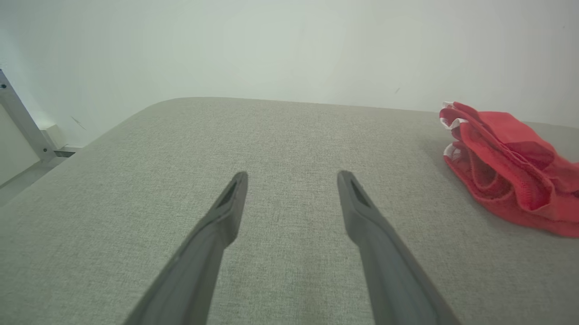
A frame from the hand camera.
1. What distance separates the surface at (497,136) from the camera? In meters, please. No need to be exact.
Estimated at 0.22 m.
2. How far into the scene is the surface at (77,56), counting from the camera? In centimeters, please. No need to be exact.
61 cm from the camera.
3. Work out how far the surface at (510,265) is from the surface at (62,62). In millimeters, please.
I'd say 1073 mm.
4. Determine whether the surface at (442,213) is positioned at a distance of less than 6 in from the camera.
no
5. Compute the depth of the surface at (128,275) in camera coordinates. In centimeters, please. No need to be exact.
The surface at (128,275) sits about 17 cm away.
